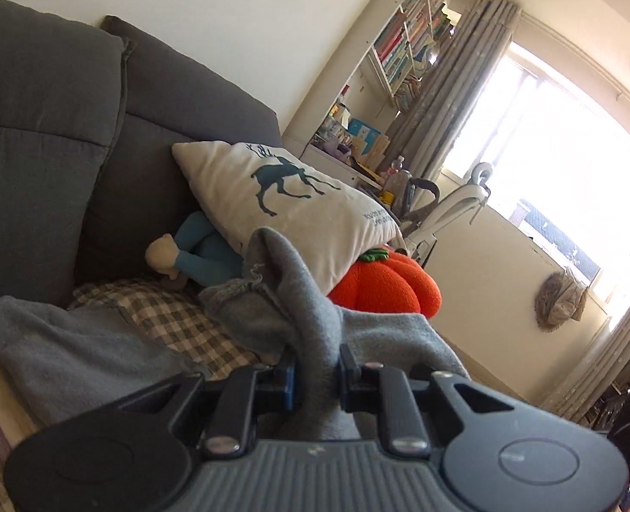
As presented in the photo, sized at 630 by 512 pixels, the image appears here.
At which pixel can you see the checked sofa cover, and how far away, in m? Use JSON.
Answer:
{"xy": [177, 317], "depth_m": 0.490}

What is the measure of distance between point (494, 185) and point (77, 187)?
237.3 centimetres

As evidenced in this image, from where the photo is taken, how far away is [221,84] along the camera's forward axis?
64.7cm

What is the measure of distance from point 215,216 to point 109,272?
0.213m

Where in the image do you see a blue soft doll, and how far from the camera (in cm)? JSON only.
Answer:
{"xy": [195, 261], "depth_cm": 50.6}

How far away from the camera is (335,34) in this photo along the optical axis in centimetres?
107.7

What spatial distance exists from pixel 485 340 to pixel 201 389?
248.0 cm

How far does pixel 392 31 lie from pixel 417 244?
996 mm

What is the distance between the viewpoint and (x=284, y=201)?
0.539m

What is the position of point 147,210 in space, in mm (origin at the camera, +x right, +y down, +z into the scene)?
(-287, -81, 491)

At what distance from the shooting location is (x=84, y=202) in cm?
37.4

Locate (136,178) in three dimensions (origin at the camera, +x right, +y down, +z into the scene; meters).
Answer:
(-0.297, -0.133, 0.465)

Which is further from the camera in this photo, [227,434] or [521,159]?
[521,159]

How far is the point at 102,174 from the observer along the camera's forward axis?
0.409 m

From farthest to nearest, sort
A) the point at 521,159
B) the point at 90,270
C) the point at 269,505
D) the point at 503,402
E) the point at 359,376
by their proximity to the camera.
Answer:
the point at 521,159, the point at 90,270, the point at 359,376, the point at 503,402, the point at 269,505

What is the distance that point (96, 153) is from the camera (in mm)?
363

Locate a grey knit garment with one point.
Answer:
(285, 317)

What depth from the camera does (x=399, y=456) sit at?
0.055 metres

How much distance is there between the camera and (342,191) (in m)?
0.626

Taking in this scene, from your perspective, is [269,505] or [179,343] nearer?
[269,505]
